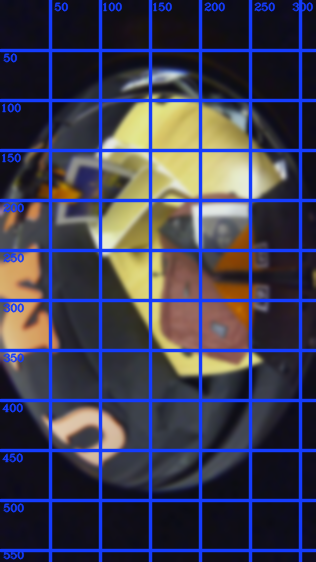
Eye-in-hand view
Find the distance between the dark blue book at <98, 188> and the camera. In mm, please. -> 247 millimeters.
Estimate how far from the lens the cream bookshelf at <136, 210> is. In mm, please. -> 371 millimeters.
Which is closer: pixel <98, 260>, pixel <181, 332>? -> Pixel <181, 332>.
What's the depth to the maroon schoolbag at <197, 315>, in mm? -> 357 millimeters.
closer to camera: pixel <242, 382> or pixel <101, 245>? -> Pixel <101, 245>.
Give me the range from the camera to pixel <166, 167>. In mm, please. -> 328 millimeters.
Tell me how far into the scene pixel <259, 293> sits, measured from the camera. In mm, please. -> 64 millimeters.
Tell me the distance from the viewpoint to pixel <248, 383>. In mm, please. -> 419 millimeters.
